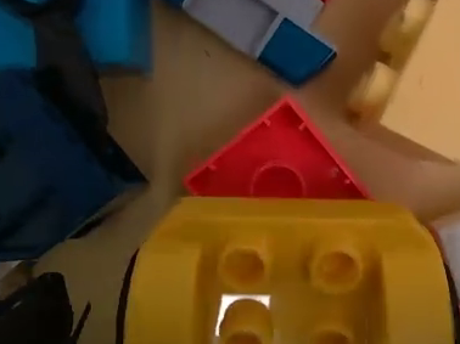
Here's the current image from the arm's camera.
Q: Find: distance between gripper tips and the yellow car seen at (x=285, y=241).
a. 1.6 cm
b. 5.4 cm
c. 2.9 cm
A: a.
